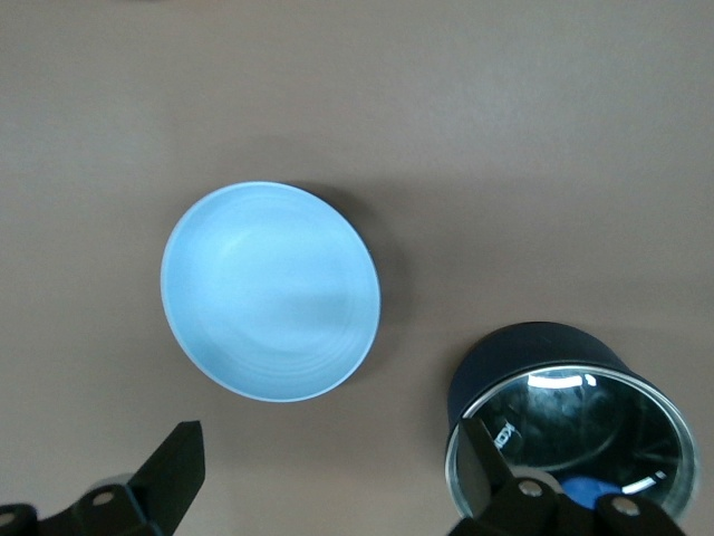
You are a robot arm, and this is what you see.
> how far away is the spot at pixel (618, 135) from the camera in this shot
A. 48.1 cm
B. 14.7 cm
C. 21.9 cm
D. 32.4 cm
D.
> Find the depth of the spot at pixel (314, 314).
A. 40.1 cm
B. 90.4 cm
C. 60.2 cm
D. 26.7 cm
A.
> How far off is the spot at pixel (456, 34) from whoever took this picture?
A. 32.2 cm
B. 19.5 cm
A.
